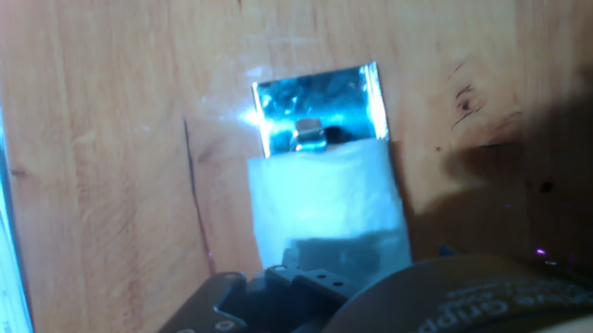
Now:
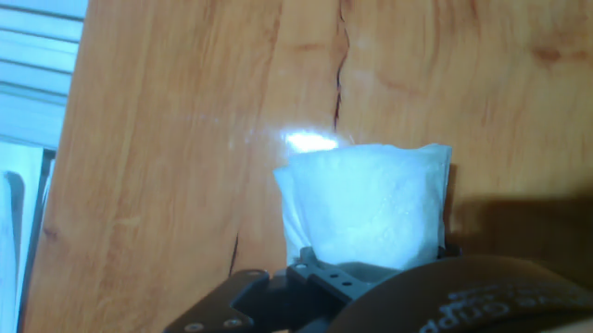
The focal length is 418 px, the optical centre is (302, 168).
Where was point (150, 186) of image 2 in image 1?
[94, 100]
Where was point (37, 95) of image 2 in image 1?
out of view
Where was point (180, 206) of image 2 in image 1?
[126, 110]
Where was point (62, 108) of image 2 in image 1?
out of view
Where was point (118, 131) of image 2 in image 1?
[49, 61]
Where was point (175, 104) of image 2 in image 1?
[92, 19]
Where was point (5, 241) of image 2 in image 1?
out of view
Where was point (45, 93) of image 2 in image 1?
out of view
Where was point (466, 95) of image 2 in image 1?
out of view
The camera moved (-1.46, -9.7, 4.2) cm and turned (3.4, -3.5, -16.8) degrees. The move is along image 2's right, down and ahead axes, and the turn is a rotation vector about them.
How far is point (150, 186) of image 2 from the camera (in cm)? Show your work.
Match in image 1: (94, 100)
Lens distortion: small
Corrected for the turn = (94, 100) rotated by (-3.4, 3.5, 16.8) degrees = (150, 75)
Parallax in y = 75 - 186 = -111 px
Pixels from centre = 75 - 168 = -93 px
Depth = (focal length × move down - pixels from centre × move ahead) / parallax = (418 × (-9.7) - (-93) × 4.2) / (-111) = (-4054.6 - (-390.6)) / (-111) = -3664 / (-111) = 33.0 cm
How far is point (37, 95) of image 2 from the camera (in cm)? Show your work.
Match in image 1: out of view, so can't triangulate
Depth by eye ≈ 35.5 cm
